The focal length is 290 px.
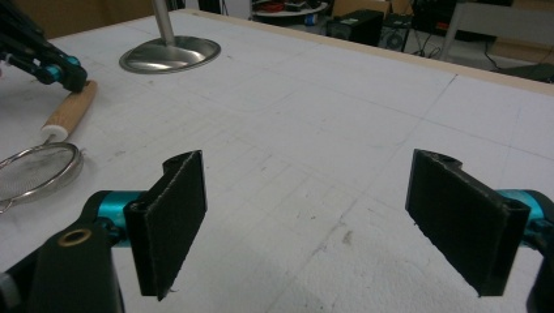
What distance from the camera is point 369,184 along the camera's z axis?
8.14 inches

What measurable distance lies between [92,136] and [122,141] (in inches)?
1.34

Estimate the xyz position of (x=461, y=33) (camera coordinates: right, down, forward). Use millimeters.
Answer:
(1567, -1042, 2386)

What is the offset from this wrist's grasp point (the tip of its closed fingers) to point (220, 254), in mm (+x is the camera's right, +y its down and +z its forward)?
(-42, 51, 53)

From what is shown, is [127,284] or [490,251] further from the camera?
[127,284]

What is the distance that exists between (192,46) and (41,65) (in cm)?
20.4

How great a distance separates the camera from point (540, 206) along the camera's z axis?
0.07 meters

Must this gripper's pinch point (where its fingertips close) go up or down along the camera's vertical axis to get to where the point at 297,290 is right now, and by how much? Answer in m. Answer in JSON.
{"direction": "down", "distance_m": 0.064}

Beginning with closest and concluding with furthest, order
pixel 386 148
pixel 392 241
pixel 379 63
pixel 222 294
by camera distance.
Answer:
pixel 222 294
pixel 392 241
pixel 386 148
pixel 379 63

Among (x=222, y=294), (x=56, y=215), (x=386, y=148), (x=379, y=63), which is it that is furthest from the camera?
(x=379, y=63)

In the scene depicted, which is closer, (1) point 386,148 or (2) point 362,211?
(2) point 362,211

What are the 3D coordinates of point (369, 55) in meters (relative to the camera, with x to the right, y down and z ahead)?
(0.132, -0.144, 0.405)

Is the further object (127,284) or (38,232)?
(38,232)

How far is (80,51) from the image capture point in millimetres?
455

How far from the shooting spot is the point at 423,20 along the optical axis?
96.99 inches

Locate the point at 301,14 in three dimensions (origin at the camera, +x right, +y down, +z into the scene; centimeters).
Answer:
(24.0, -139.7, 279.8)

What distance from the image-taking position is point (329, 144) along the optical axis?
24.5cm

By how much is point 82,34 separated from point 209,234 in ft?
1.80

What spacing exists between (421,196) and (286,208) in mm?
107

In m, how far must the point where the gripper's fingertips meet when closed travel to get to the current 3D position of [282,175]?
0.10

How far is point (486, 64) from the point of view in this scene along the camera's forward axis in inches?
80.14

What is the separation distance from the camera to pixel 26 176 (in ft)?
0.73

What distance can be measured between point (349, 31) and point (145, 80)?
58.01 inches

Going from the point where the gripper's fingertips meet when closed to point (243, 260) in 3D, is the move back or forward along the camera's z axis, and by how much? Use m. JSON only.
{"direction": "forward", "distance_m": 0.051}

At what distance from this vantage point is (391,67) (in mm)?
369

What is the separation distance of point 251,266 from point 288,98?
198 millimetres

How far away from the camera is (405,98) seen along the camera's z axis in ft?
1.00
